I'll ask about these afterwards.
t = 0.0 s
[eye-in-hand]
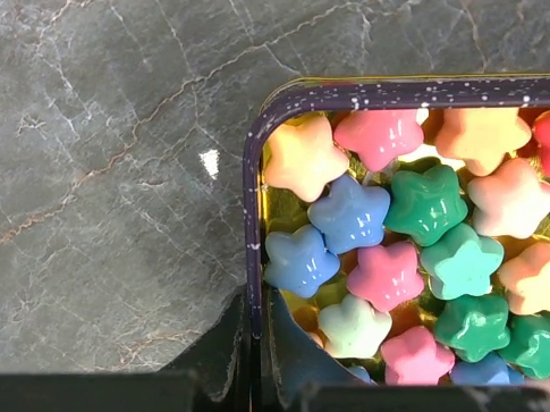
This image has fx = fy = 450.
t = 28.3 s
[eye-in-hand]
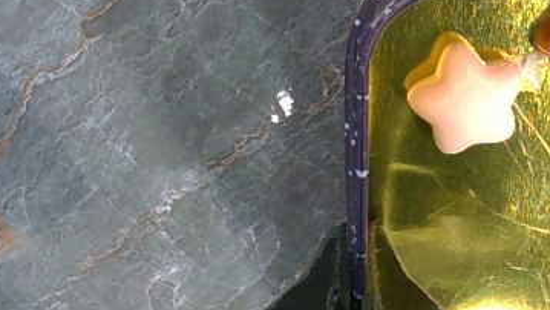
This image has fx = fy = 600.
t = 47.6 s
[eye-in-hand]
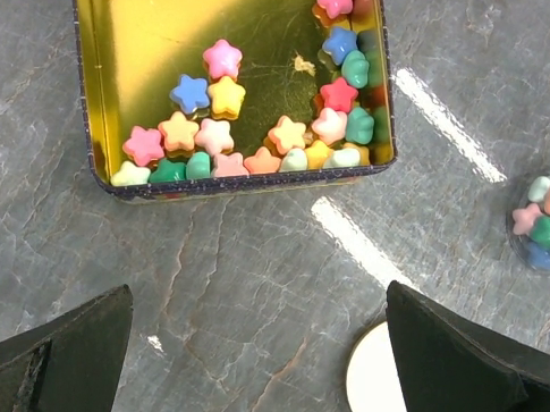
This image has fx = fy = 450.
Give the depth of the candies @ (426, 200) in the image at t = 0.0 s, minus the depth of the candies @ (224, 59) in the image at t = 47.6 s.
-15.4 centimetres
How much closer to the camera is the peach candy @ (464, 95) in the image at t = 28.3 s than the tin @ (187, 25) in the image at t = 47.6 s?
15.5 centimetres
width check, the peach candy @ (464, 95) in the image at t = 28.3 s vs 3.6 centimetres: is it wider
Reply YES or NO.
NO
